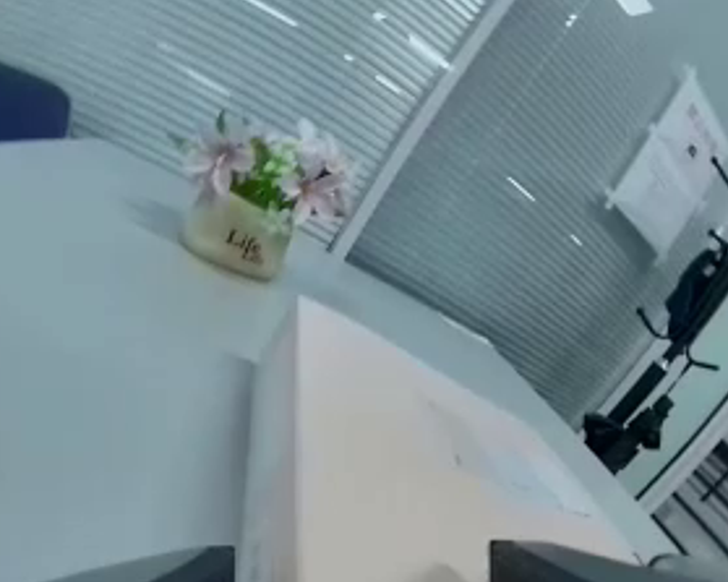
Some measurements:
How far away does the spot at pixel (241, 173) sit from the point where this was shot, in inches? Roughly 14.2 in
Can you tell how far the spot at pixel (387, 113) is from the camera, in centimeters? Roughly 77.4 cm
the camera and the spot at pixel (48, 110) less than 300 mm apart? No
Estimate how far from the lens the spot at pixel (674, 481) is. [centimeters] Roughly 113.3 cm
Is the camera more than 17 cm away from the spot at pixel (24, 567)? No
